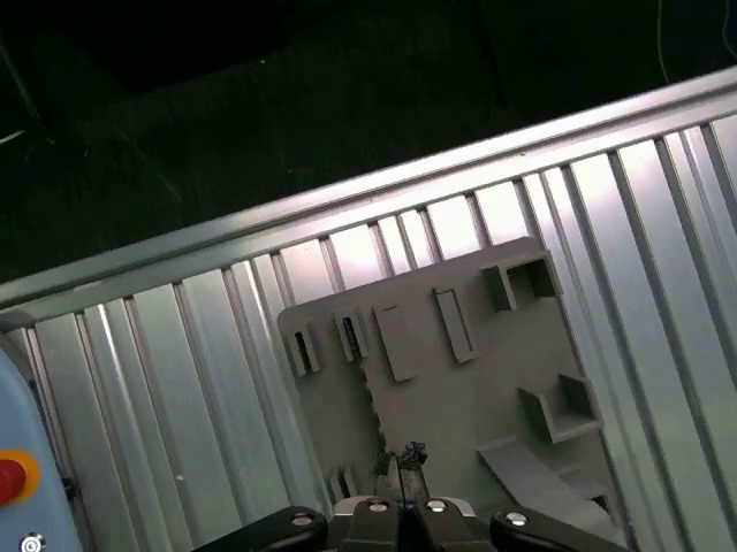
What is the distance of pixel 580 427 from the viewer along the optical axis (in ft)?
1.009

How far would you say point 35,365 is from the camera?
34.8cm

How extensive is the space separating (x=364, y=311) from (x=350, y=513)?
0.758ft

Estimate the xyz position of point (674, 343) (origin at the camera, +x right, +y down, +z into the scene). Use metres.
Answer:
(0.242, 0.048, 0.355)

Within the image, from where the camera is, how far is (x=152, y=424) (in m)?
0.348

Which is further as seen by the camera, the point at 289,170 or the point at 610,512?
the point at 289,170

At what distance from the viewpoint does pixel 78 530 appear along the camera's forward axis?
344 mm

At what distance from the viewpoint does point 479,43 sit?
1204 mm

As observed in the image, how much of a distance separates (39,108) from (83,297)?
1117 mm

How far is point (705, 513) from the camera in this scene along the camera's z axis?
349 mm

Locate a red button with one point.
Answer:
[13, 476]

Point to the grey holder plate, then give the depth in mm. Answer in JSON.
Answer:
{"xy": [461, 381], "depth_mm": 345}

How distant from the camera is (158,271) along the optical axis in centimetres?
35.3

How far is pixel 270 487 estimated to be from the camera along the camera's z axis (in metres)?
0.346

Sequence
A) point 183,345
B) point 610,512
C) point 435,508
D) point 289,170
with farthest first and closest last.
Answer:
point 289,170, point 183,345, point 610,512, point 435,508

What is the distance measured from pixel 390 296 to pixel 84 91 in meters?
1.226

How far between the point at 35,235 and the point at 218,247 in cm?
108.9

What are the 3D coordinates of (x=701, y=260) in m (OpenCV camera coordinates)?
(0.265, -0.017, 0.357)

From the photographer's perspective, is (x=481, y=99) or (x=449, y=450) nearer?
(x=449, y=450)
